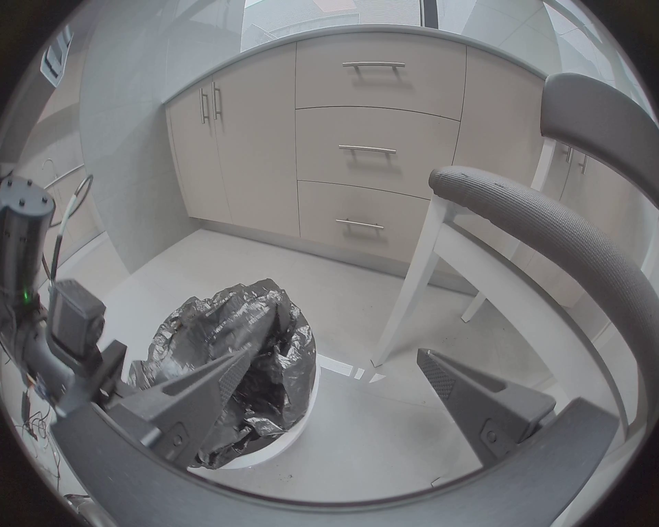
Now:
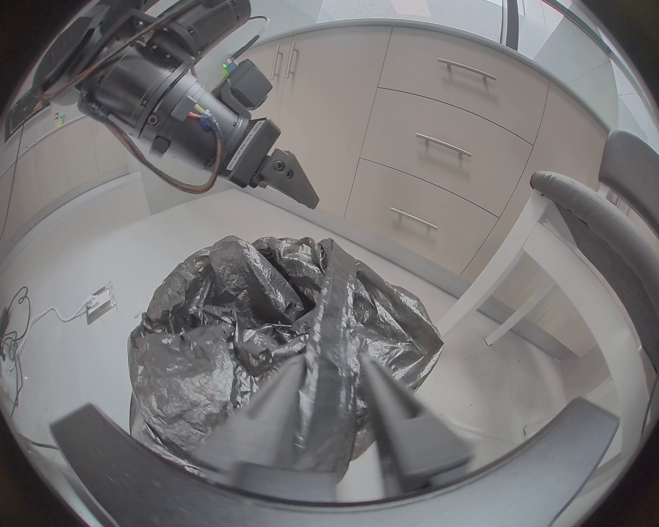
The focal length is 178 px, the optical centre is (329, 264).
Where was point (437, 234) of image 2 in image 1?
[386, 233]
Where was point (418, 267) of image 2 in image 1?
[381, 265]
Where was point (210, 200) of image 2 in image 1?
[180, 246]
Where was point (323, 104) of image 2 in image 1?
[252, 138]
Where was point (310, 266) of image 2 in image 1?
[246, 312]
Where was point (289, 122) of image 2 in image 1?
[229, 161]
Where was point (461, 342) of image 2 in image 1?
[435, 327]
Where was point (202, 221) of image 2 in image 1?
[177, 271]
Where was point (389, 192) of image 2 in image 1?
[332, 205]
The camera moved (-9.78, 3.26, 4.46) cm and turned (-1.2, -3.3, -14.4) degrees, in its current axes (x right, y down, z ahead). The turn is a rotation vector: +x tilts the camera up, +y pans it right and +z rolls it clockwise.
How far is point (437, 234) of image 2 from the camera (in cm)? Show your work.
Match in image 1: (386, 233)
Lens distortion: too large to triangulate
Depth by eye ≈ 49.5 cm
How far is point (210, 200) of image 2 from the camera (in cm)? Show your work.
Match in image 1: (180, 246)
Lens distortion: too large to triangulate
Depth by eye ≈ 82.5 cm
